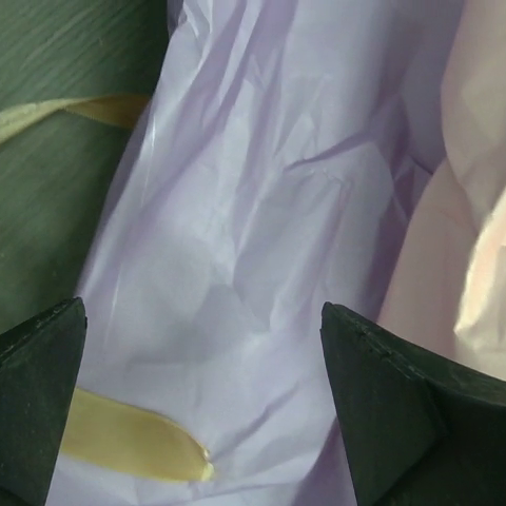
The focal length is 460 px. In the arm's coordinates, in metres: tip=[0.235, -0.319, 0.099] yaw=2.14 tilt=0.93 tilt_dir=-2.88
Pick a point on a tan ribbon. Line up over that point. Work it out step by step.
Tan ribbon: at (121, 436)
Going straight down, the gripper lands at: (154, 296)
Offset right in the picture ~ -0.015 m
Offset up in the picture ~ -0.060 m
Picture right, in the arm's axes = (cos(yaw), sin(yaw)) = (cos(2.14), sin(2.14)) = (-0.539, 0.842)
Picture up, in the arm's axes = (-sin(yaw), cos(yaw)) = (-0.842, -0.539)
Move = offset right * picture right + offset up * picture up = -0.015 * (-0.539, 0.842) + (-0.060) * (-0.842, -0.539) = (0.059, 0.020) m
Goal = tip + move = (0.235, -0.319) + (0.059, 0.020) = (0.294, -0.299) m
Length of the move = sqrt(0.059**2 + 0.020**2) = 0.062 m
Lined up already (within 0.02 m)? 0.062 >= 0.02, so no
